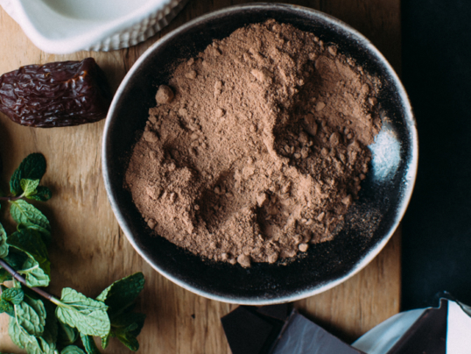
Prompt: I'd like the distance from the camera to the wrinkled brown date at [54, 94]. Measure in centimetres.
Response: 29.7 cm

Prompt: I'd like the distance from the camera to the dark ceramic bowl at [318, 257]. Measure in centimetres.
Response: 28.9 cm

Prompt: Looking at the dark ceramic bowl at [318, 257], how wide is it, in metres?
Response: 0.117 m

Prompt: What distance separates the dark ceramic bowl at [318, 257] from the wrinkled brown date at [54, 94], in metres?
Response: 0.121 m

